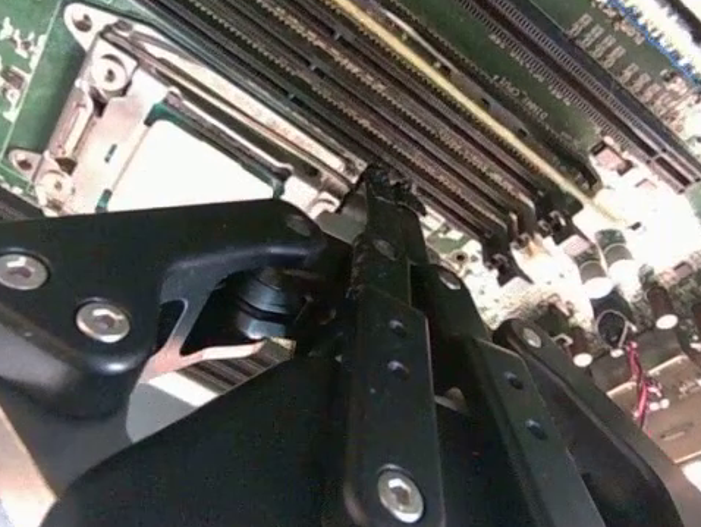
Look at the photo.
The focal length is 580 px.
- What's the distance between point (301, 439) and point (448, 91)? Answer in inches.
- 3.9 inches or so.
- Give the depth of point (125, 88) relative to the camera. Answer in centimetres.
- Approximately 15.1 centimetres.
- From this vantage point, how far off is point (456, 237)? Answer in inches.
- That's 7.0 inches.
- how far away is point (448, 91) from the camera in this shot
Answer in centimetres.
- Roughly 14.3 centimetres from the viewpoint.
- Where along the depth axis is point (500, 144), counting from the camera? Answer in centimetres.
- Estimated at 15.4 centimetres.
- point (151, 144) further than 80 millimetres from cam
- yes
